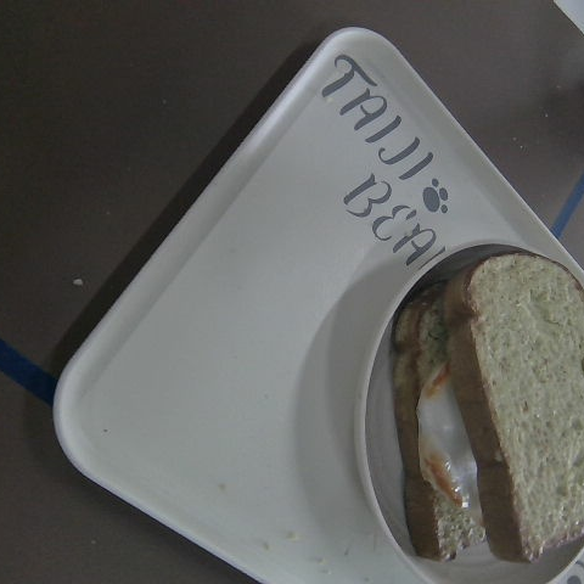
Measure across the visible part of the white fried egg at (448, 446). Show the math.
True span: about 2.5 cm
Endpoints: (420, 455), (468, 441)
Apparent span = sqrt((468 - 420)^2 + (455 - 441)^2) = 50 px
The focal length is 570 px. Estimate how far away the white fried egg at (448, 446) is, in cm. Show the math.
Depth = focal length * true span / apparent span = 570 * 2.5 / 50 = 28.5 cm
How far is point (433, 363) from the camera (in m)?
0.29
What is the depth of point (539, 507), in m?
0.27
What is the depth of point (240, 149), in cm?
27.5
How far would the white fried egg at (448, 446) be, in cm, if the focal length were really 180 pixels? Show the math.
Depth = focal length * true span / apparent span = 180 * 2.5 / 50 = 9.0 cm
